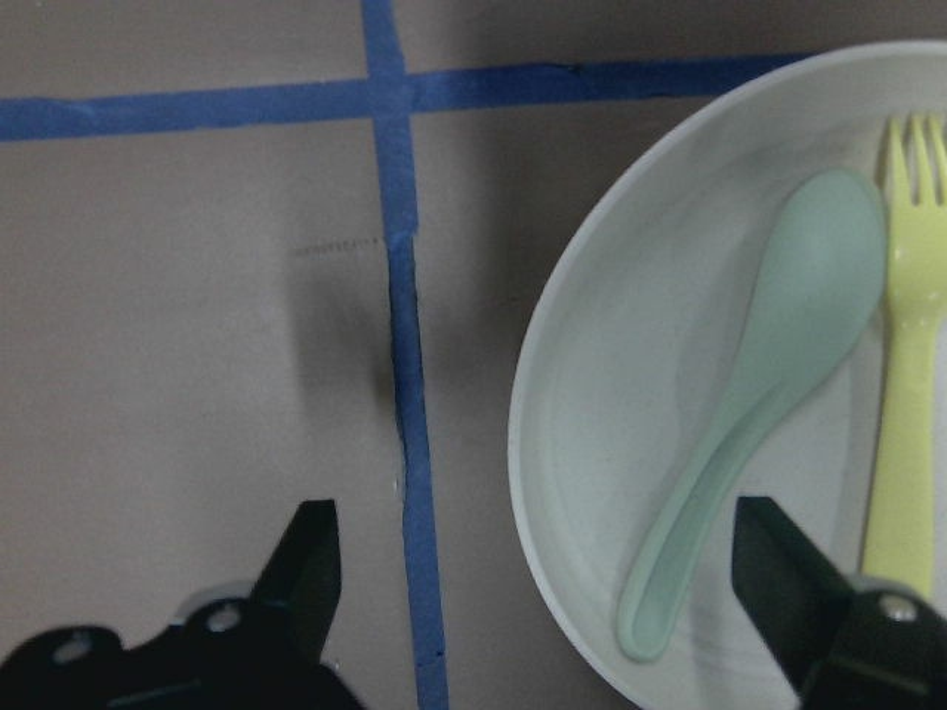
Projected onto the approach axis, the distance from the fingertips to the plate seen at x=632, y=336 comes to 56 millimetres.
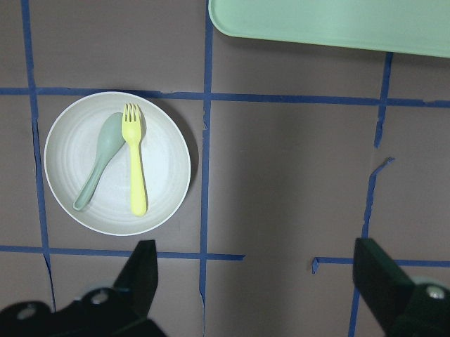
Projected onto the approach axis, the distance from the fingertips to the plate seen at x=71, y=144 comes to 302 millimetres.
